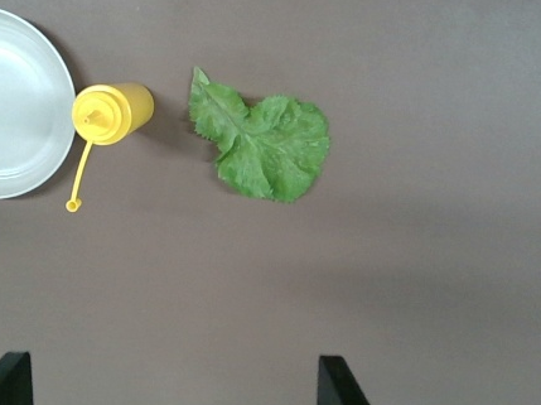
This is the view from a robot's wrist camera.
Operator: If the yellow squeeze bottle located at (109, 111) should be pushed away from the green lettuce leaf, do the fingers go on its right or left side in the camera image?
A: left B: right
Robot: B
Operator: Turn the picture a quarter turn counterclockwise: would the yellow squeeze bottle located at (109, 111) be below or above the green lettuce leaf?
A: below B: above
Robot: A
